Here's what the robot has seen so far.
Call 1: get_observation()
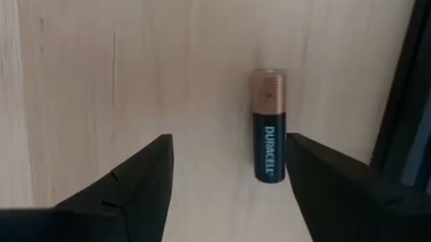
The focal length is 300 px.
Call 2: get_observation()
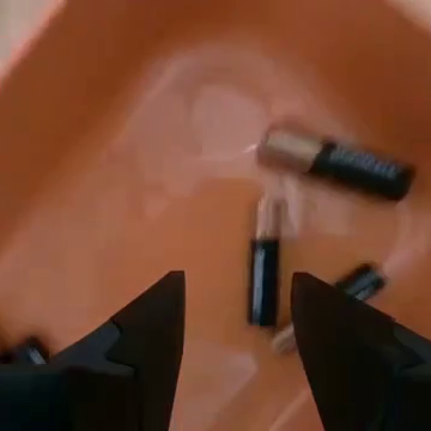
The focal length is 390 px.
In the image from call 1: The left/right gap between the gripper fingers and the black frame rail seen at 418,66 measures 80 mm to the right.
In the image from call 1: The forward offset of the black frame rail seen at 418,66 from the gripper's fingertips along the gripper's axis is 24 mm.
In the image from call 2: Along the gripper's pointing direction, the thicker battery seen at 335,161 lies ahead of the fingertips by 34 mm.
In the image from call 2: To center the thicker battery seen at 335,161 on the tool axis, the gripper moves 33 mm to the right and 28 mm up.
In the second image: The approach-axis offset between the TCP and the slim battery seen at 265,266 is 24 mm.
